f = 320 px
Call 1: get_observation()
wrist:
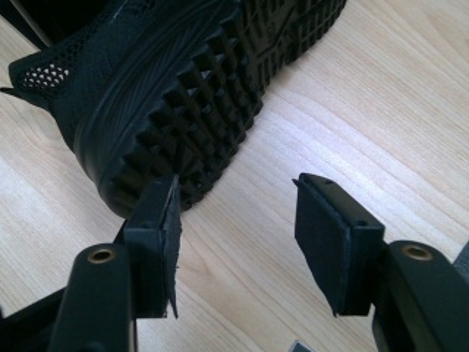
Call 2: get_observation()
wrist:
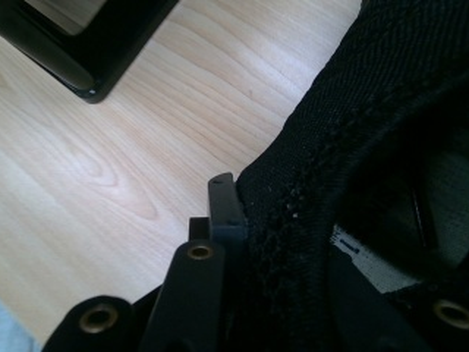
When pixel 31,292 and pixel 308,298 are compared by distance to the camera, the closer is pixel 308,298.
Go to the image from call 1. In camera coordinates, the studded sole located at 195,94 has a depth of 12.9 cm.
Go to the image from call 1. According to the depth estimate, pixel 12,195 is 18.7 cm from the camera.
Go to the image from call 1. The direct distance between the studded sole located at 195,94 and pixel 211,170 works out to 5.8 cm.
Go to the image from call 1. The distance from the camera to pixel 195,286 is 18.1 cm.
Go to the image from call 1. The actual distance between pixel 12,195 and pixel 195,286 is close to 12.6 cm.
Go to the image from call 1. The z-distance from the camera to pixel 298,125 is 20.9 cm.
